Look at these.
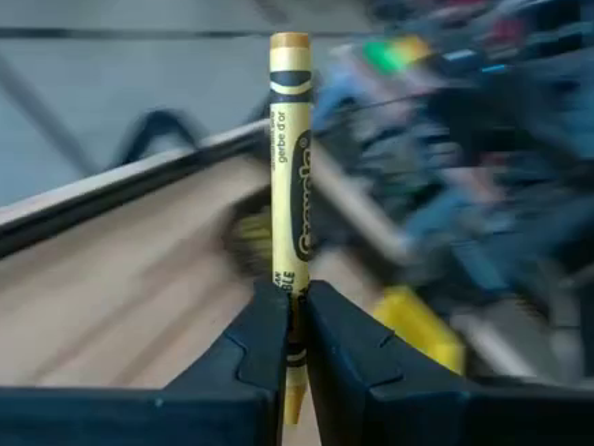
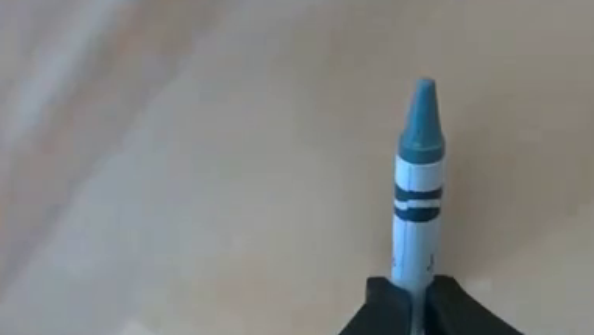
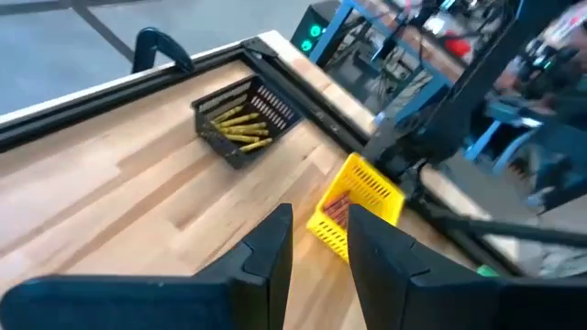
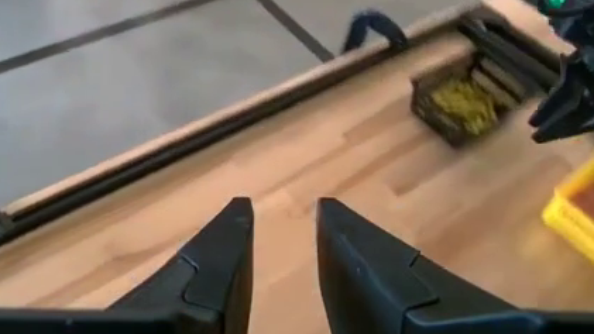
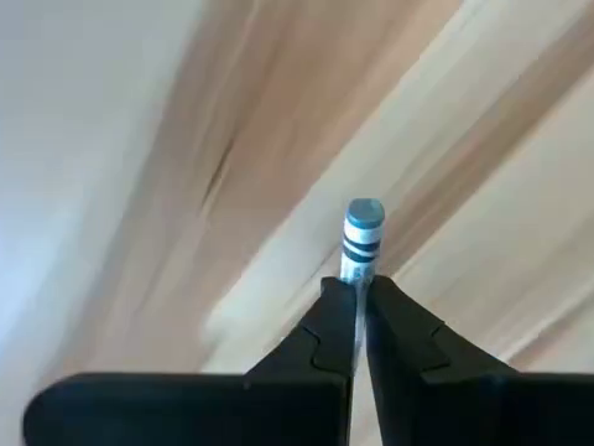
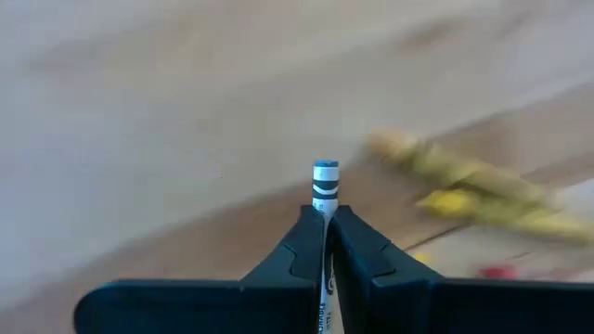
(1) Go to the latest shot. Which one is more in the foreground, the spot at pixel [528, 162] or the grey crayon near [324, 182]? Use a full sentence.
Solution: Of the spot at pixel [528, 162] and the grey crayon near [324, 182], nearest the camera position is the grey crayon near [324, 182].
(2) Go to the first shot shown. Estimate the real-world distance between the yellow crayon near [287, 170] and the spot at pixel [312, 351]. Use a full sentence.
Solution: From the yellow crayon near [287, 170] to the spot at pixel [312, 351] it is 1.5 inches.
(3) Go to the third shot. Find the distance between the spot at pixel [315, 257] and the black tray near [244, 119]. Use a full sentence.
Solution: The real-world distance between the spot at pixel [315, 257] and the black tray near [244, 119] is approximately 9.5 inches.
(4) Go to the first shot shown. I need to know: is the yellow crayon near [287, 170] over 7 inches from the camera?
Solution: no
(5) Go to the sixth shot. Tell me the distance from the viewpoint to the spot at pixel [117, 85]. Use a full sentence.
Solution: The z-distance from the camera to the spot at pixel [117, 85] is 4.1 inches.
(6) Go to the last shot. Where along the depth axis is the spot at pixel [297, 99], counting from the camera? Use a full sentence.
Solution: The range from the camera to the spot at pixel [297, 99] is 4.5 inches.
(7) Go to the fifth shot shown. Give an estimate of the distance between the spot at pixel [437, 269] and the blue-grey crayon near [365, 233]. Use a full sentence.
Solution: The segment joining the spot at pixel [437, 269] and the blue-grey crayon near [365, 233] has a length of 1.9 inches.
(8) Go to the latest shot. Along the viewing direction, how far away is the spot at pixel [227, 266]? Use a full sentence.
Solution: Along the camera's viewing axis, the spot at pixel [227, 266] is 4.6 inches out.
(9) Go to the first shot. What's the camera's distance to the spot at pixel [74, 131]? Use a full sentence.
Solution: The z-distance from the camera to the spot at pixel [74, 131] is 66.3 inches.
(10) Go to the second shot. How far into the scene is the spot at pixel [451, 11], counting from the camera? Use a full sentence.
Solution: Judging by eye, the spot at pixel [451, 11] is 3.3 inches from the camera.
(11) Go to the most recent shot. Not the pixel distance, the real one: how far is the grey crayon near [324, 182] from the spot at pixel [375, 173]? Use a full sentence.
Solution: Measured point to point, the grey crayon near [324, 182] and the spot at pixel [375, 173] are 1.3 inches apart.
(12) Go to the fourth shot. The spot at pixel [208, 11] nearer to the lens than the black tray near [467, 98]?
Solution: no
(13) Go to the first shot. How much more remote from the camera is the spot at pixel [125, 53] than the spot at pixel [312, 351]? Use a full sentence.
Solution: Taking the spot at pixel [312, 351] as the reference, the spot at pixel [125, 53] is farther away by 87.8 inches.
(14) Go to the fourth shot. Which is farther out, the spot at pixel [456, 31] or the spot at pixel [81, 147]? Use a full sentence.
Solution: Between the spot at pixel [456, 31] and the spot at pixel [81, 147], the one lying at greater depth is the spot at pixel [81, 147].
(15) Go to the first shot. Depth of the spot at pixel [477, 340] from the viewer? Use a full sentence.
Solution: The range from the camera to the spot at pixel [477, 340] is 29.9 inches.
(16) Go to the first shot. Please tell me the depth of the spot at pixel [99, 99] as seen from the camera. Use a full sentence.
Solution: The spot at pixel [99, 99] lies at roughly 76.0 inches from the camera.
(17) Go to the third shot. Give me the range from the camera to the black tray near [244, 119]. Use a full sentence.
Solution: Measured from the camera, the black tray near [244, 119] is 19.0 inches away.
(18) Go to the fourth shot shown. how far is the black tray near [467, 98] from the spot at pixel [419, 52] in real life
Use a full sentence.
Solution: distance from the spot at pixel [419, 52] to the black tray near [467, 98] is roughly 4.6 inches
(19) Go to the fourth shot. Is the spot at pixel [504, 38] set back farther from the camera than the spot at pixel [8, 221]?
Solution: yes
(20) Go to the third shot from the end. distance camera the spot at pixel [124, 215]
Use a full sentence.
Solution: Looking through the camera, the spot at pixel [124, 215] is about 19.4 inches away.
